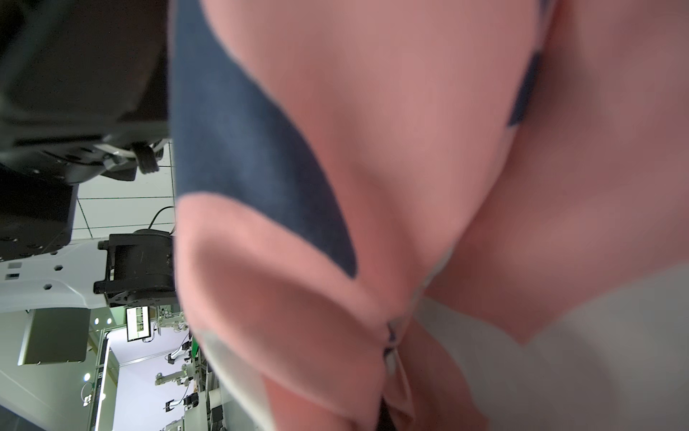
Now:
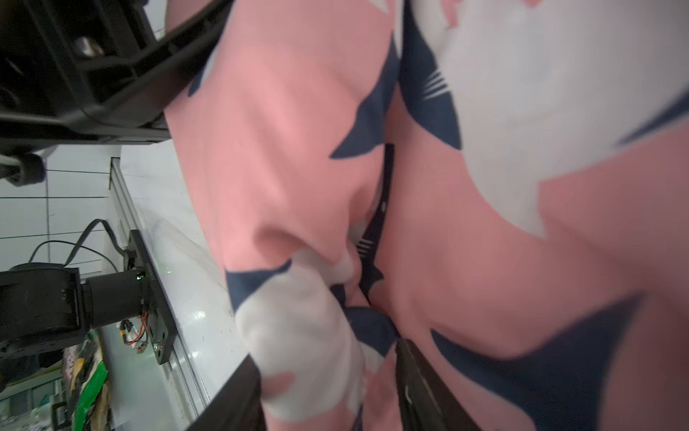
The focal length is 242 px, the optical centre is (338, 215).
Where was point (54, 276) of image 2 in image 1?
[161, 242]
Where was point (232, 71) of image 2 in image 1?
moved
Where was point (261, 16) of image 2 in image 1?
moved
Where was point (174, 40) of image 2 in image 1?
moved
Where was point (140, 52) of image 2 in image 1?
moved
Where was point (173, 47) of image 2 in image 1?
moved
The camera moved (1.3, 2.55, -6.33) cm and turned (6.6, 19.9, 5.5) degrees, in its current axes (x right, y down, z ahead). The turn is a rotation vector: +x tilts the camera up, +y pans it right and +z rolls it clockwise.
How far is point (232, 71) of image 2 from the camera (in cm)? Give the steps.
Same point in image 1: it moved, so can't triangulate
Depth ≈ 6.4 cm
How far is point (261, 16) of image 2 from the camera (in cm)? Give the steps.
Same point in image 1: it moved, so can't triangulate
Depth ≈ 6.1 cm
